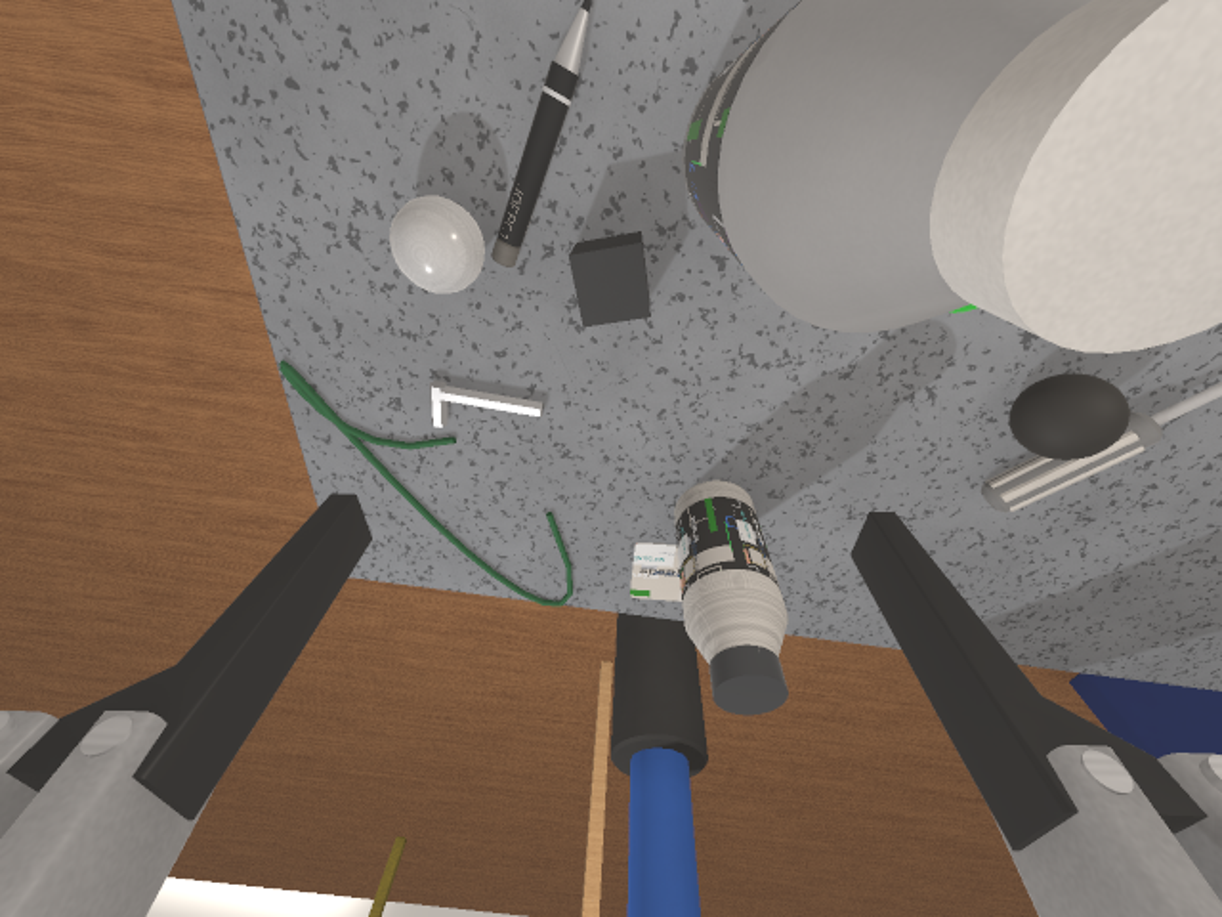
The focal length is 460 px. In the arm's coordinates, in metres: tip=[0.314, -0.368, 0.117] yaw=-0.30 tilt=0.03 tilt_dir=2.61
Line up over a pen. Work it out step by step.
Pen: at (541, 142)
Where the gripper would land: (626, 320)
Error right in the picture ≈ -0.035 m
Error up in the picture ≈ 0.069 m
Picture right, in the arm's axes = (cos(yaw), sin(yaw)) = (cos(-0.30), sin(-0.30)) = (0.955, -0.296)
Picture up, in the arm's axes = (-sin(yaw), cos(yaw)) = (0.296, 0.955)
Move = error right × picture right + error up × picture up = -0.035 × (0.955, -0.296) + 0.069 × (0.296, 0.955) = (-0.013, 0.076) m
Goal = tip + move = (0.314, -0.368) + (-0.013, 0.076) = (0.301, -0.292) m
Length of the move = √((-0.013)² + 0.076²) = 0.077 m
Lined up already (within 0.02 m)? 0.077 ≥ 0.02, so no
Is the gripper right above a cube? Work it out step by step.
Cube: at (611, 279)
Where the gripper would land: (626, 320)
Error right in the picture ≈ -0.006 m
Error up in the picture ≈ 0.024 m
Picture right, in the arm's axes = (cos(yaw), sin(yaw)) = (cos(-0.30), sin(-0.30)) = (0.955, -0.296)
Picture up, in the arm's axes = (-sin(yaw), cos(yaw)) = (0.296, 0.955)
Move = error right × picture right + error up × picture up = -0.006 × (0.955, -0.296) + 0.024 × (0.296, 0.955) = (0.001, 0.025) m
Goal = tip + move = (0.314, -0.368) + (0.001, 0.025) = (0.315, -0.343) m
Length of the move = √(0.001² + 0.025²) = 0.025 m
Lined up (within 0.02 m)? 0.025 ≥ 0.02, so no
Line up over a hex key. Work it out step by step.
Hex key: at (478, 400)
Where the gripper would land: (626, 320)
Error right in the picture ≈ -0.075 m
Error up in the picture ≈ -0.043 m
Picture right, in the arm's axes = (cos(yaw), sin(yaw)) = (cos(-0.30), sin(-0.30)) = (0.955, -0.296)
Picture up, in the arm's axes = (-sin(yaw), cos(yaw)) = (0.296, 0.955)
Move = error right × picture right + error up × picture up = -0.075 × (0.955, -0.296) + (-0.043) × (0.296, 0.955) = (-0.084, -0.019) m
Goal = tip + move = (0.314, -0.368) + (-0.084, -0.019) = (0.230, -0.387) m
Length of the move = √((-0.084)² + (-0.019)²) = 0.086 m
Lined up already (within 0.02 m)? 0.086 ≥ 0.02, so no
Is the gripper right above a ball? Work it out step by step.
Ball: at (438, 245)
Where the gripper would land: (626, 320)
Error right in the picture ≈ -0.072 m
Error up in the picture ≈ 0.035 m
Picture right, in the arm's axes = (cos(yaw), sin(yaw)) = (cos(-0.30), sin(-0.30)) = (0.955, -0.296)
Picture up, in the arm's axes = (-sin(yaw), cos(yaw)) = (0.296, 0.955)
Move = error right × picture right + error up × picture up = -0.072 × (0.955, -0.296) + 0.035 × (0.296, 0.955) = (-0.058, 0.055) m
Goal = tip + move = (0.314, -0.368) + (-0.058, 0.055) = (0.256, -0.313) m
Length of the move = √((-0.058)² + 0.055²) = 0.080 m
Lined up (within 0.02 m)? 0.080 ≥ 0.02, so no
